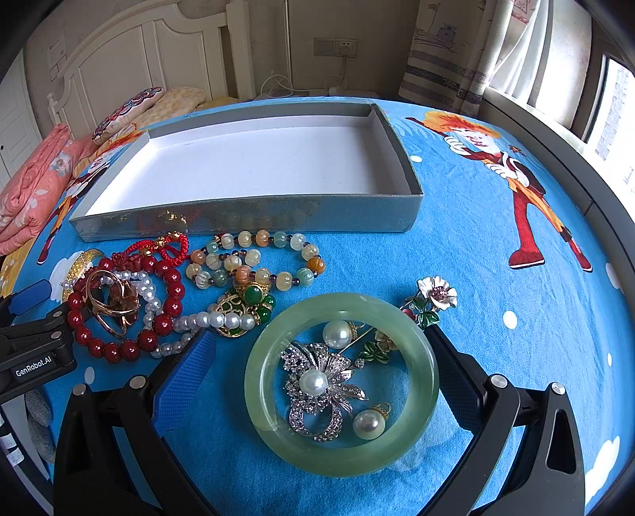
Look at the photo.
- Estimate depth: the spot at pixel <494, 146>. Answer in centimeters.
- 26.0cm
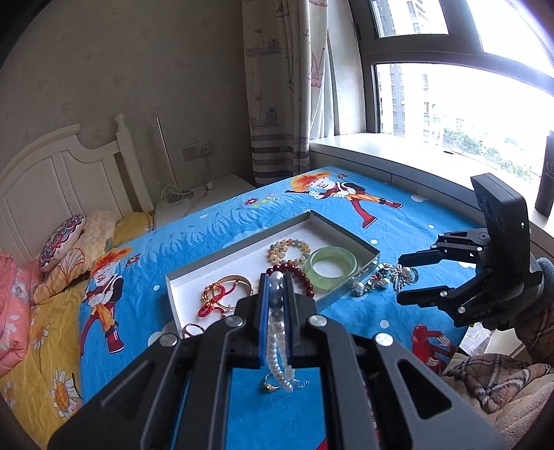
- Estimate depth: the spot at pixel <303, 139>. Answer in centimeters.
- 77.2cm
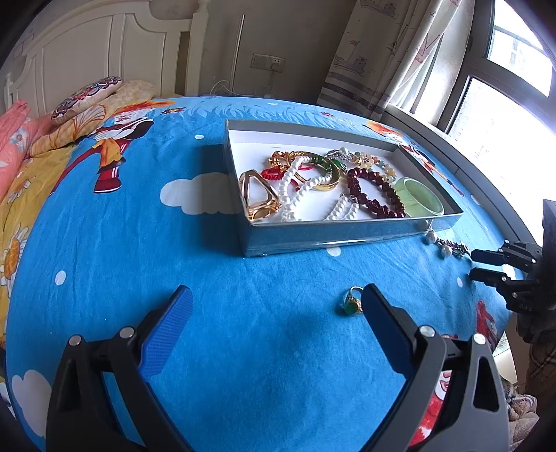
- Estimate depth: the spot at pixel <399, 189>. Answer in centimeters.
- 22.7cm
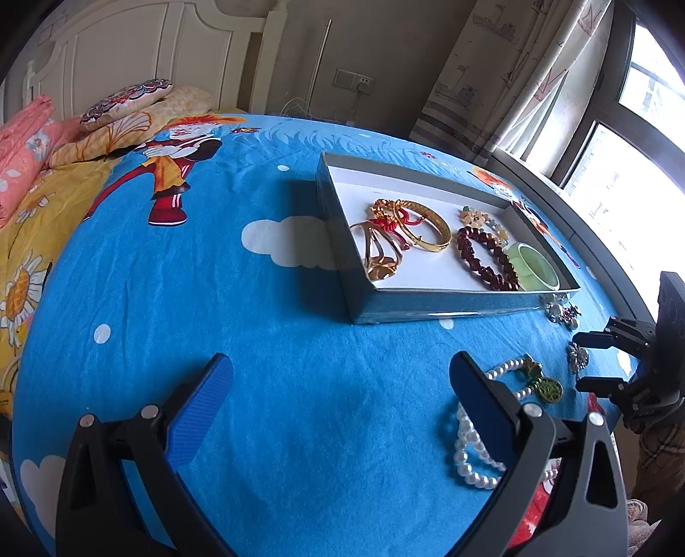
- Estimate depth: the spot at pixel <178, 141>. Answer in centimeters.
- 26.2cm
